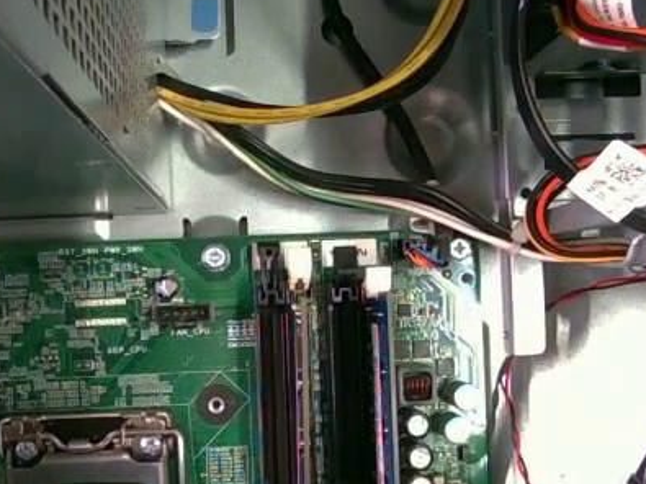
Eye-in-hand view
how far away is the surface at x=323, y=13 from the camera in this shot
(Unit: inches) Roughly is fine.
About 8 in

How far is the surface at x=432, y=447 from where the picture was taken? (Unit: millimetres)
About 188 mm

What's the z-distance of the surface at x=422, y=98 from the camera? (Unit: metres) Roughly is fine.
About 0.21 m

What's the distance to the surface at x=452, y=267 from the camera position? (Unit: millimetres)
About 197 mm

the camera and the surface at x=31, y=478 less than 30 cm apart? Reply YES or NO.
YES

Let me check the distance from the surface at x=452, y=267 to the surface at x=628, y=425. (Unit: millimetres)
About 84 mm

